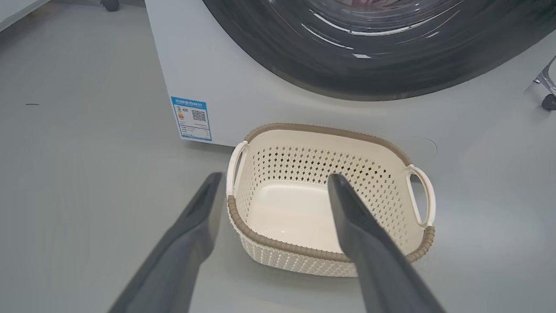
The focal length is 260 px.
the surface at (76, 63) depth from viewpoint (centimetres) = 64.0
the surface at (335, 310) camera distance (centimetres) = 38.5
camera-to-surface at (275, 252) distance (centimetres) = 31.1
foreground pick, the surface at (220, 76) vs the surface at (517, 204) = surface at (220, 76)
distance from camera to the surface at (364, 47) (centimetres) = 30.1
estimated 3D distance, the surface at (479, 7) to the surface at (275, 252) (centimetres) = 36.9
